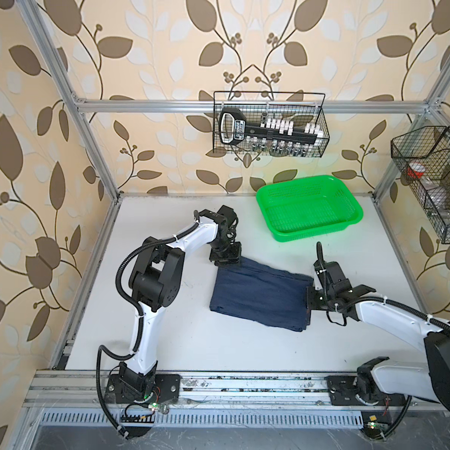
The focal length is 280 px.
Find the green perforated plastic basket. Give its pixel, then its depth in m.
(294, 209), 1.174 m
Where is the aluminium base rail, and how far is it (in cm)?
(62, 399), 74.1 cm
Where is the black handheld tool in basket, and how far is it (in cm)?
(233, 129), 86.7 cm
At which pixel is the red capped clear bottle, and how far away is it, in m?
(416, 170), 0.823 m
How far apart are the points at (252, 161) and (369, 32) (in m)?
0.545
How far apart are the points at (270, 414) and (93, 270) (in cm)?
76.8
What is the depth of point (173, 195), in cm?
124.1
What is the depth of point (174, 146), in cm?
107.1
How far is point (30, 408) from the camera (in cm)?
73.2
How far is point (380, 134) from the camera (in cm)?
103.5
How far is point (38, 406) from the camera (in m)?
0.732
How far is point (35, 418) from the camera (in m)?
0.714
